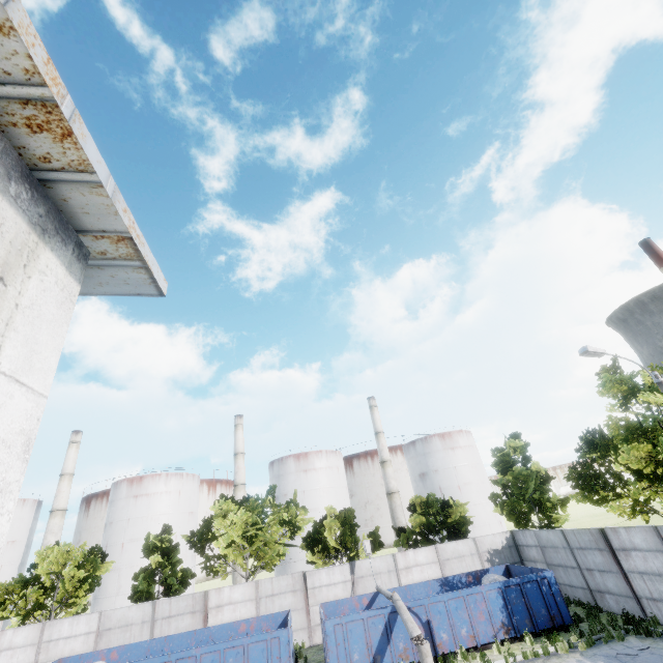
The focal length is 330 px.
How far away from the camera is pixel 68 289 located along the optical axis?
245cm

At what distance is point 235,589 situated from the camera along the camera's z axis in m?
21.0

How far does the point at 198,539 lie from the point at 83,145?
102 feet

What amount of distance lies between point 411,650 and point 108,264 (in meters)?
19.8

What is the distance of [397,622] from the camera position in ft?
50.2

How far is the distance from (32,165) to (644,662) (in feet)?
68.3

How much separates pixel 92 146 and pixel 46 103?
1.12 feet

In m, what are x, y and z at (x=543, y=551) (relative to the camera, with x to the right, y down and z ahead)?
(13.36, 13.88, 20.91)

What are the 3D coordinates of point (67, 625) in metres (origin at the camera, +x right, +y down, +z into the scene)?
(-15.51, 17.28, 19.50)

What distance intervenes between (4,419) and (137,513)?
5878 centimetres

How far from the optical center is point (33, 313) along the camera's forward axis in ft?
6.82

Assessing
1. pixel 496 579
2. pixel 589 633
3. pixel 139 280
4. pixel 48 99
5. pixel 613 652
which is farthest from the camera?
pixel 496 579

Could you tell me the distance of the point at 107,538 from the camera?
4716cm

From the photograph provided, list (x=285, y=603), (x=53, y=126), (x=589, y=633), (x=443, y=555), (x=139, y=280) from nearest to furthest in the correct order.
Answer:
(x=53, y=126), (x=139, y=280), (x=589, y=633), (x=285, y=603), (x=443, y=555)

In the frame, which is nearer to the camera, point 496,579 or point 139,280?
point 139,280

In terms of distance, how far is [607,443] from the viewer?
72.2ft

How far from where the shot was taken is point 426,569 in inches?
880

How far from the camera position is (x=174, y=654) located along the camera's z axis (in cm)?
1418

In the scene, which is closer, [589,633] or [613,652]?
[613,652]

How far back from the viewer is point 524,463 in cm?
2681

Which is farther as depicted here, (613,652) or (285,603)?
(285,603)

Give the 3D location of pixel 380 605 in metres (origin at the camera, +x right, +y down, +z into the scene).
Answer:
(2.81, 15.63, 18.91)

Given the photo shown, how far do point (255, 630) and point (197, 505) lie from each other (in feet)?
140
